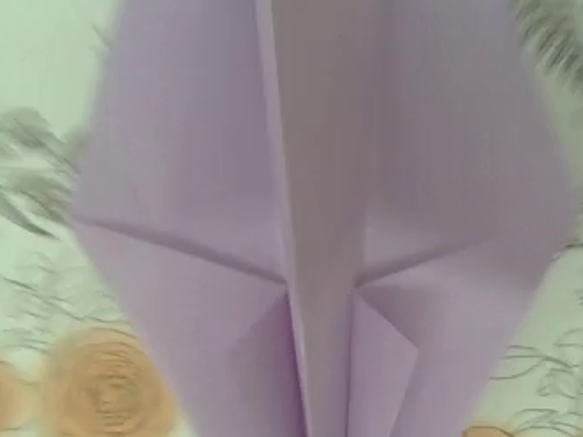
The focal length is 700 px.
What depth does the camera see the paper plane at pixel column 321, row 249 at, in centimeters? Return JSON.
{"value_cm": 18.1}
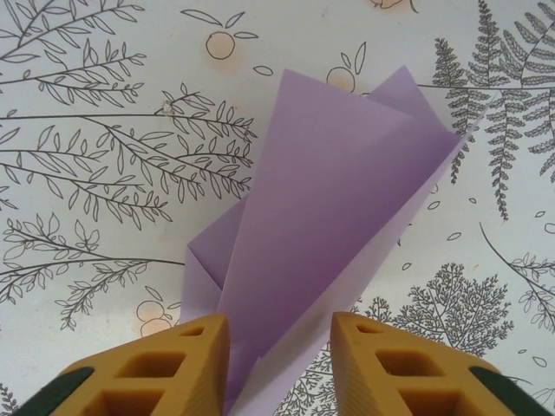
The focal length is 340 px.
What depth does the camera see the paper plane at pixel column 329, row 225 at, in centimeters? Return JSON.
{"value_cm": 11.7}
